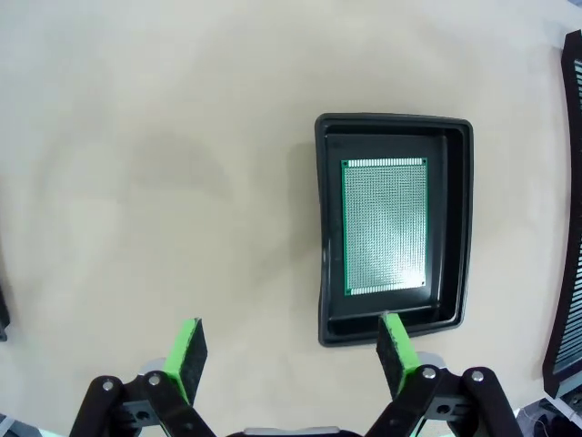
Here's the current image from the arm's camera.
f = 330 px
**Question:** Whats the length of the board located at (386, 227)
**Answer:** approximately 12.1 cm

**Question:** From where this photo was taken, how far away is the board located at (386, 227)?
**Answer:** approximately 28.3 cm

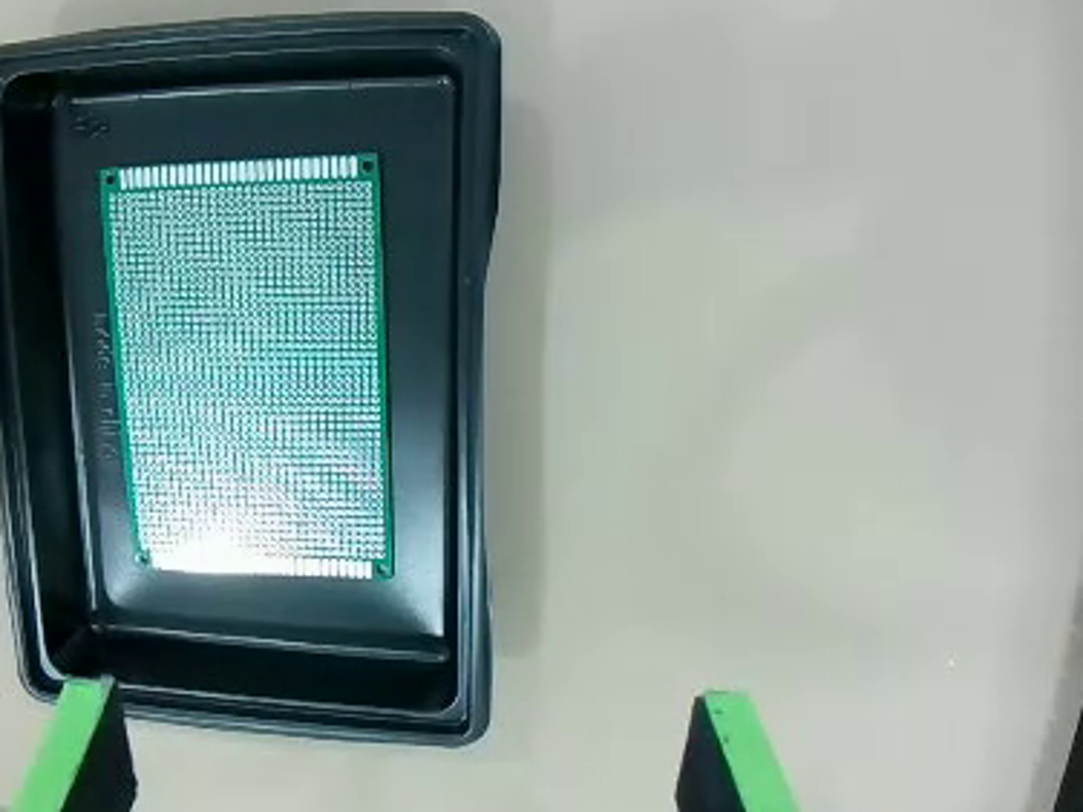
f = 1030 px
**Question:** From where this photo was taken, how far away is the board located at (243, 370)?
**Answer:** approximately 28.8 cm

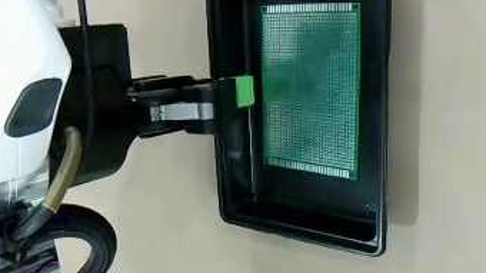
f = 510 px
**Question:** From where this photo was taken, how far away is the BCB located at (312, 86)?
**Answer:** approximately 34.9 cm

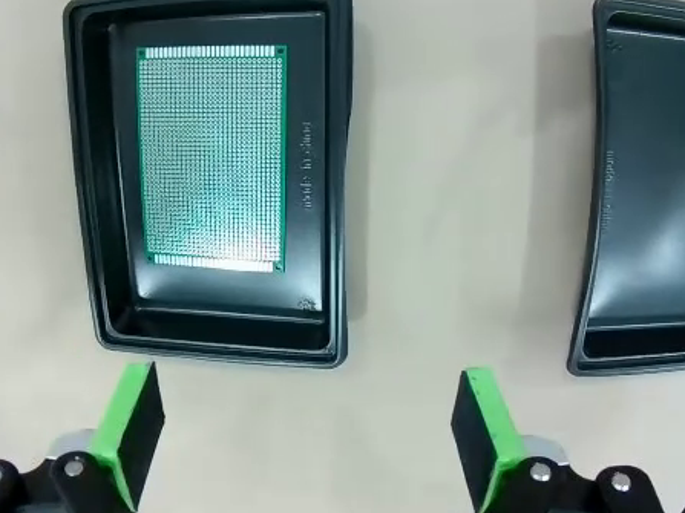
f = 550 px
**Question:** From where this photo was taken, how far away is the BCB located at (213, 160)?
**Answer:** approximately 28.3 cm

